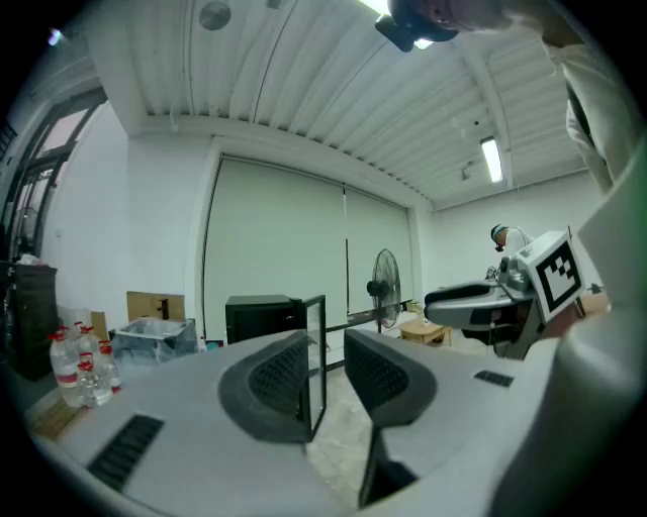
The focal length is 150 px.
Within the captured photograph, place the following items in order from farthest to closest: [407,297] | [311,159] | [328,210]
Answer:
1. [407,297]
2. [328,210]
3. [311,159]

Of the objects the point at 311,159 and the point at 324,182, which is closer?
the point at 311,159

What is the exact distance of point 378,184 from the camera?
2.275 meters

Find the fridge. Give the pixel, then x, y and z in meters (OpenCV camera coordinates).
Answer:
(259, 315), at (-0.343, 0.311, 0.744)

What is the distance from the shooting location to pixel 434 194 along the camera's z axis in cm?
297.0

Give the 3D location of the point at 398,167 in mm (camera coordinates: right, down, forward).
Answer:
(1238, -1498, 2179)

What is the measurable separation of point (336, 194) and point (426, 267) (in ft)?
7.933

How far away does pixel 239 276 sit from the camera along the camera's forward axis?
141.6 cm

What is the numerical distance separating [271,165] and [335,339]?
2.359 m

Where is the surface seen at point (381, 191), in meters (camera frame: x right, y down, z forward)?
(1.009, -1.159, 2.475)

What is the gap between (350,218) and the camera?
2.205 meters

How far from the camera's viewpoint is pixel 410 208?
300.3 centimetres

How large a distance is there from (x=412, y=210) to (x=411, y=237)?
0.603m

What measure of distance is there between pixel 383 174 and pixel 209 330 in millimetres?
3269

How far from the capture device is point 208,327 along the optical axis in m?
1.220

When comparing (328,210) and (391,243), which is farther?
(391,243)

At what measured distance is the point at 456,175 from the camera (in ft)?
6.890

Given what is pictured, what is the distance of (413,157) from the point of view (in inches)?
73.90
